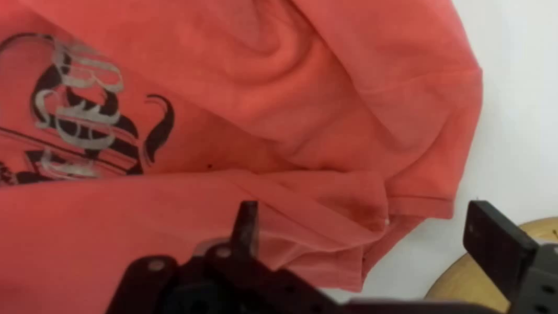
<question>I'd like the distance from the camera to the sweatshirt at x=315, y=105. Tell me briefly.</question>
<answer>Maybe 170 mm.</answer>
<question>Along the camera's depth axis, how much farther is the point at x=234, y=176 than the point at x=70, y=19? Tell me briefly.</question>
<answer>38 mm.</answer>
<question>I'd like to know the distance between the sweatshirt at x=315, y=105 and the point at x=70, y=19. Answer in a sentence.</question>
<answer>It comes to 98 mm.</answer>
